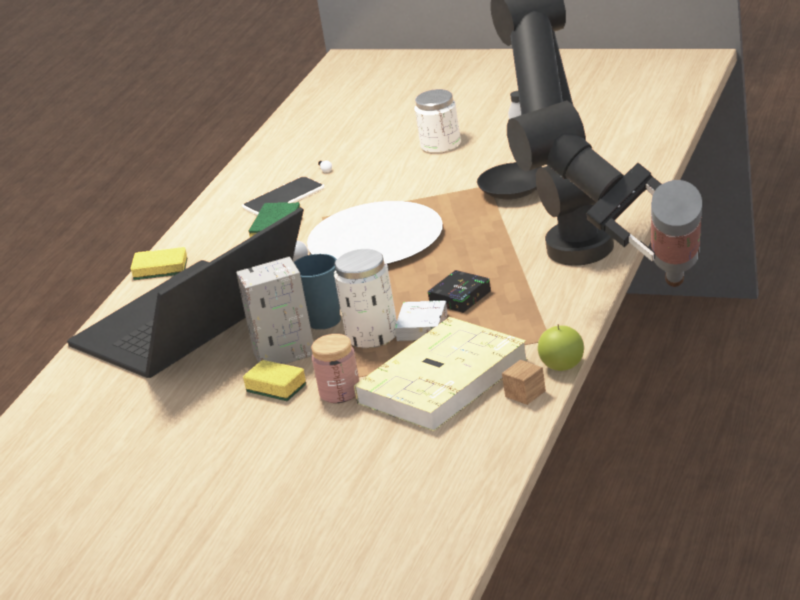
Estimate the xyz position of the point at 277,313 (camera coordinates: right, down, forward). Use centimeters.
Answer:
(-20.2, 2.2, 317.8)

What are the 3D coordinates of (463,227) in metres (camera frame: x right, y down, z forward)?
(0.117, -0.134, 3.557)

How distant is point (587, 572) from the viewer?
11.851ft

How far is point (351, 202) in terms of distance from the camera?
12.203 ft

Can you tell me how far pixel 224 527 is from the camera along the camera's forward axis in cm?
284.1

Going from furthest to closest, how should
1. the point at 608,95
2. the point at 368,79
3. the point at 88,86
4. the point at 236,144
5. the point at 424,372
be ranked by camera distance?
the point at 88,86
the point at 236,144
the point at 368,79
the point at 608,95
the point at 424,372

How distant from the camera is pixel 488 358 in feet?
10.09

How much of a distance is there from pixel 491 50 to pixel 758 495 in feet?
3.88

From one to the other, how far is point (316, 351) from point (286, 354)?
0.561ft

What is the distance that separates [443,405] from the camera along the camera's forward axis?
2985 millimetres

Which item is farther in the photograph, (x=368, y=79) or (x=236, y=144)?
(x=236, y=144)

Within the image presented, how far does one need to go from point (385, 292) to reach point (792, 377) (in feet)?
4.10

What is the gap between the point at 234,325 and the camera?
3.37 meters

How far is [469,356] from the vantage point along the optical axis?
10.133 feet

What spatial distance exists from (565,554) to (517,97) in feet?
2.89

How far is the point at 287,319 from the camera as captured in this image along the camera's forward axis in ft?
10.46

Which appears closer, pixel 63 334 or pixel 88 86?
pixel 63 334

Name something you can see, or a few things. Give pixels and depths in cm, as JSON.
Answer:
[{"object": "jar", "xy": [335, 368], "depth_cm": 305.4}]
